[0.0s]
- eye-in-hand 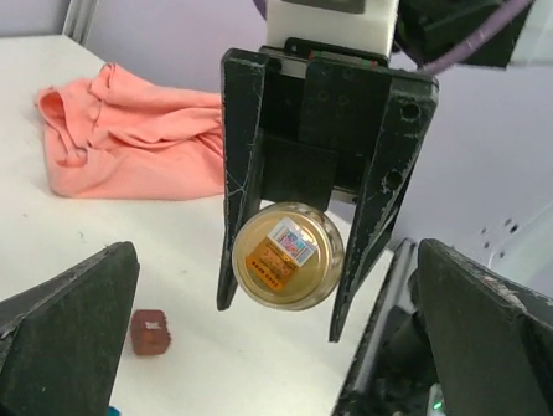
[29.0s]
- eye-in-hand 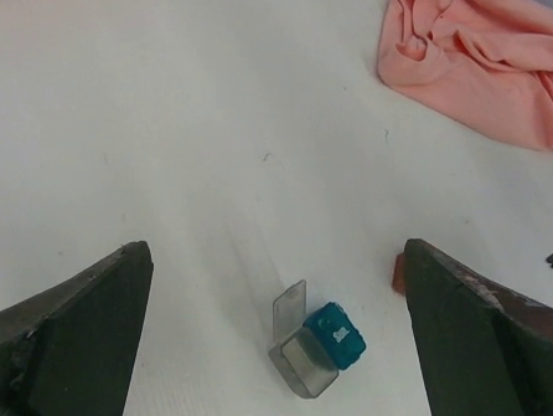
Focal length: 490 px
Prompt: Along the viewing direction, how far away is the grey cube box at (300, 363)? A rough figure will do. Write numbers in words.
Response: thirty centimetres

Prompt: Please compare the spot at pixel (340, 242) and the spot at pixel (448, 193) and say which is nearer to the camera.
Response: the spot at pixel (340, 242)

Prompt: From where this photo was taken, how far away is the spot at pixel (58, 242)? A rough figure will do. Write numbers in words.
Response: twenty-nine centimetres

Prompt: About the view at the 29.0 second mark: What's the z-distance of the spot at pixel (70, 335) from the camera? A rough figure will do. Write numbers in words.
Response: nine centimetres

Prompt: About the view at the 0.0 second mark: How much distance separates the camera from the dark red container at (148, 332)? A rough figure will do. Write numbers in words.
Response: forty-two centimetres

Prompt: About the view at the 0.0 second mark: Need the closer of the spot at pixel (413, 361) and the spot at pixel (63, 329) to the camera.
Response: the spot at pixel (63, 329)

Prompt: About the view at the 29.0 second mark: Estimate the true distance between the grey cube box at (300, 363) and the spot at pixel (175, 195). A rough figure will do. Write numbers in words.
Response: fourteen centimetres

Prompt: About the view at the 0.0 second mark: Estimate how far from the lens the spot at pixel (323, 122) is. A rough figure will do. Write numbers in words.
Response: twenty-four centimetres

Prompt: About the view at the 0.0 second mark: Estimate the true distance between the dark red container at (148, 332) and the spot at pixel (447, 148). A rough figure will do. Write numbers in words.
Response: fifty-four centimetres

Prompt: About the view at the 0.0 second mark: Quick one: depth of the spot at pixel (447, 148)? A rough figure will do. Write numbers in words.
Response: seventy-five centimetres

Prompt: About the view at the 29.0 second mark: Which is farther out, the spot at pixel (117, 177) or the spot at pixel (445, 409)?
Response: the spot at pixel (117, 177)

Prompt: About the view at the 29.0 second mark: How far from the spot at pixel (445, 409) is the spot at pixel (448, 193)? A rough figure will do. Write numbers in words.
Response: thirty-seven centimetres

